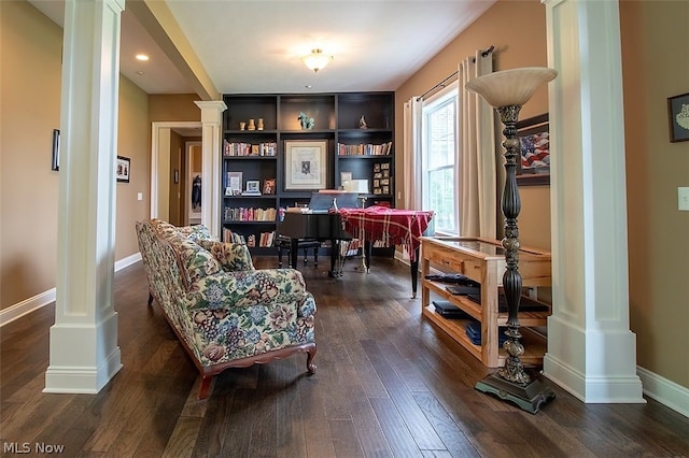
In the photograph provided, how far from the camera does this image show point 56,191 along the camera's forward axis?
3.49m

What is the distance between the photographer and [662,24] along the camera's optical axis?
1.65 meters

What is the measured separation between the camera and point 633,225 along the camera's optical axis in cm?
180

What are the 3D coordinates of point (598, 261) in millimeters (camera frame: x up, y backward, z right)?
(-166, -1755, 1282)

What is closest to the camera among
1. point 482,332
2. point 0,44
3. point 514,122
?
point 514,122

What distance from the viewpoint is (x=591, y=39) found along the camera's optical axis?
177cm

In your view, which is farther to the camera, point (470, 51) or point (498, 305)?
point (470, 51)

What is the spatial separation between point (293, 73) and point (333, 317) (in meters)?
3.66

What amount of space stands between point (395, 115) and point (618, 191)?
4523 mm

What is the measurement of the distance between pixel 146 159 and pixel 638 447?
640cm

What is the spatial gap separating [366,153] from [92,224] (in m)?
4.77

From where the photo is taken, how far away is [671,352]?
165 centimetres

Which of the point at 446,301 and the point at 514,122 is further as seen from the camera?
the point at 446,301

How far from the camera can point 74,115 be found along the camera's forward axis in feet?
5.97

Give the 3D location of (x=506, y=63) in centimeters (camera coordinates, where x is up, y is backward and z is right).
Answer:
(140, -294, 137)

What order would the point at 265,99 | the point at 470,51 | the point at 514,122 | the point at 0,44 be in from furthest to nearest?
the point at 265,99 > the point at 470,51 > the point at 0,44 > the point at 514,122

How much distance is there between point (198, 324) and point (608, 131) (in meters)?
2.25

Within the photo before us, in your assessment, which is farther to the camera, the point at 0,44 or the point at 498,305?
the point at 0,44

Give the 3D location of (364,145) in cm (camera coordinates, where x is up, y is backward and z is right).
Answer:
(146, -607, 35)

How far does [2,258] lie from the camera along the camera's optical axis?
2807 millimetres

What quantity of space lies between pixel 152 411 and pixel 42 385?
28.3 inches

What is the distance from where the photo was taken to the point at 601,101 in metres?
1.77

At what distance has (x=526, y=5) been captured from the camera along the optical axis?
8.68 feet
